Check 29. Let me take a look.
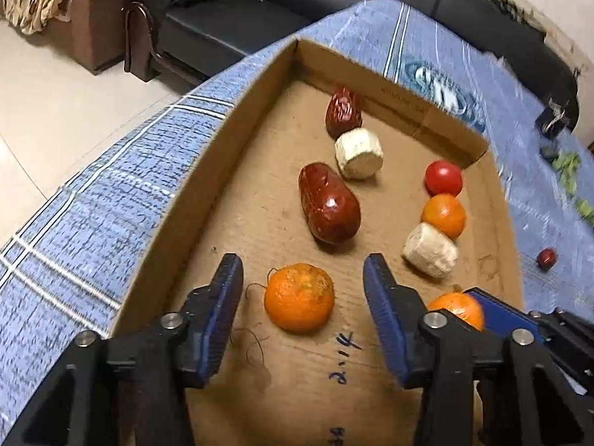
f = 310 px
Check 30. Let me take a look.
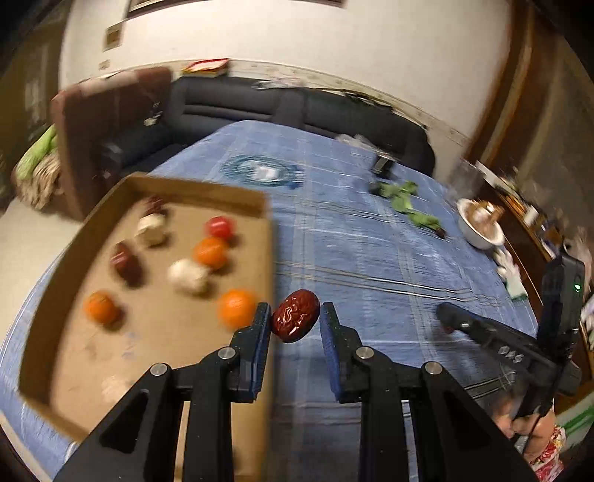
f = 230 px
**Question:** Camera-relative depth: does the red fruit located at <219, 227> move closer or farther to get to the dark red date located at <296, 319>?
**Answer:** closer

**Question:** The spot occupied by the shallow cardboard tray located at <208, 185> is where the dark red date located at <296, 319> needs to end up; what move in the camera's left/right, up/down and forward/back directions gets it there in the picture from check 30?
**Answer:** left: 4.4 inches, up: 4.6 inches, forward: 6.2 inches

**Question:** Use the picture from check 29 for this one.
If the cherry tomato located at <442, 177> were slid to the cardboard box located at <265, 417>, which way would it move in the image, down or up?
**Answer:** down

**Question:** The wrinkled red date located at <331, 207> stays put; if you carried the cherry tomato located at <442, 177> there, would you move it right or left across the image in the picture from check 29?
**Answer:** left

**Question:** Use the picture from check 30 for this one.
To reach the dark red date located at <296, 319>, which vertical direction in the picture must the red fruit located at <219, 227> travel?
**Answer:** down

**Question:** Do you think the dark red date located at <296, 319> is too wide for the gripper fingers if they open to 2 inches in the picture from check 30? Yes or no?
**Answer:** no

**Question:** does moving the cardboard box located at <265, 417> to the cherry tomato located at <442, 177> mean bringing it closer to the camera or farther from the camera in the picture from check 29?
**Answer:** farther

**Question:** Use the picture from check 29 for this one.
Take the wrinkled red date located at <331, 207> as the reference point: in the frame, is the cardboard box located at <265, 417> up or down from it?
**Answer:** down

